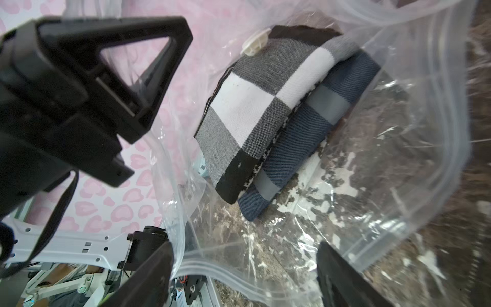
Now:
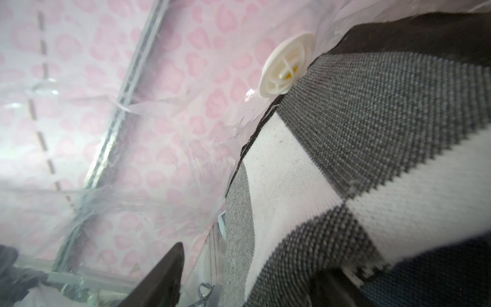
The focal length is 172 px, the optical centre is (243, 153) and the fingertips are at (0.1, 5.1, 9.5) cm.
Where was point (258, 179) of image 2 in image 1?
[225, 108]
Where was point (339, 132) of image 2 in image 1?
[266, 71]
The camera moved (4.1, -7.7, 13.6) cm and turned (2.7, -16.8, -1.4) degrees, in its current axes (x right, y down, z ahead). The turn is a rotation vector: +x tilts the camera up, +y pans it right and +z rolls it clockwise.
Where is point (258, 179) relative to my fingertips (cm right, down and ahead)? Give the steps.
In image 1: (225, 108)
Lens distortion: small, but non-square pixels can throw off triangulation
Depth ≈ 17.6 cm
Right of the camera ≈ 1.6 cm
Down from the camera ≈ 2.5 cm
From the fingertips = (right, down, depth) − fingertips = (1.6, 2.5, 17.6) − (0.1, 5.1, 9.5) = (1.5, -2.6, 8.1) cm
Is that point where the fingertips would close? no
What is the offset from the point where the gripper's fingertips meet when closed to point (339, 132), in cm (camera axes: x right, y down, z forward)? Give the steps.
In image 1: (266, 71)
Lens distortion: small, but non-square pixels can throw off triangulation
Depth ≈ 11.4 cm
Right of the camera = (x − centre x) × depth / focal length = (339 − 243) × 11.4 / 172 = 6.4 cm
Down from the camera = (y − centre y) × depth / focal length = (132 − 153) × 11.4 / 172 = -1.4 cm
From the fingertips = (right, down, depth) − fingertips = (6.4, -1.4, 11.4) − (0.1, 5.1, 9.5) = (6.3, -6.5, 1.9) cm
Is that point where the fingertips would close? no
